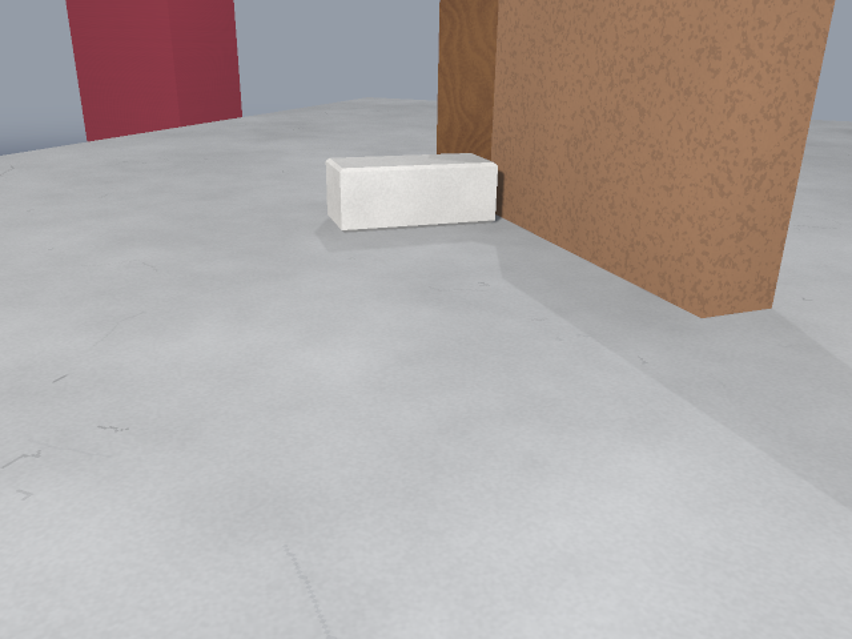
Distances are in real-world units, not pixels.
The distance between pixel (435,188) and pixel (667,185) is 8.7 centimeters.
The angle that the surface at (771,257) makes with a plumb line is 0 degrees.
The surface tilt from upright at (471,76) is 0 degrees.
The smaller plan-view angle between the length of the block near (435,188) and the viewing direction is 71 degrees.
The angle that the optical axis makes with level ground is 22 degrees.
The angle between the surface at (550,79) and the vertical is 0 degrees.
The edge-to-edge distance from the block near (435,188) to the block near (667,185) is 0.6 centimeters.
